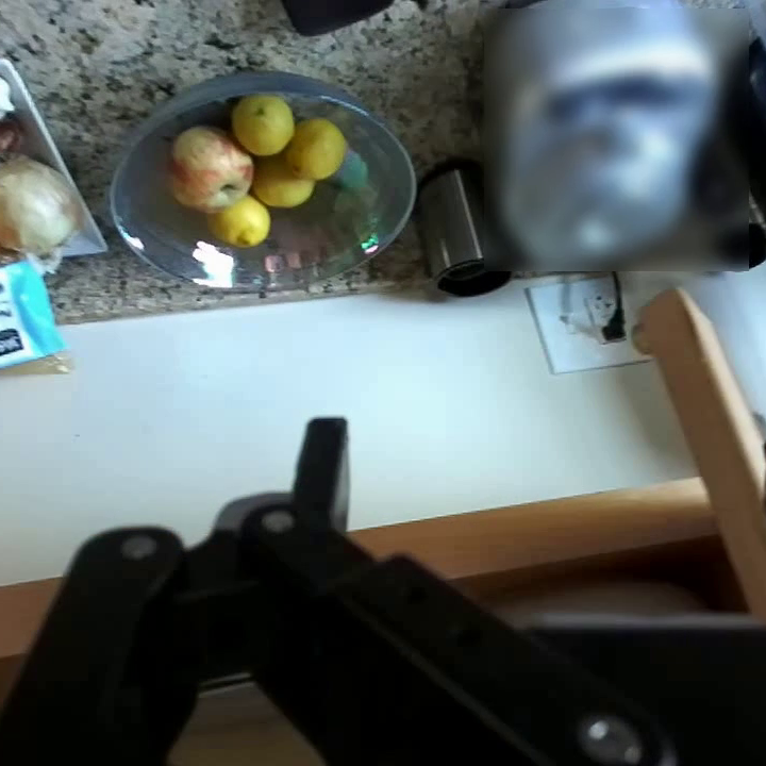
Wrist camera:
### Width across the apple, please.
7.9 cm.

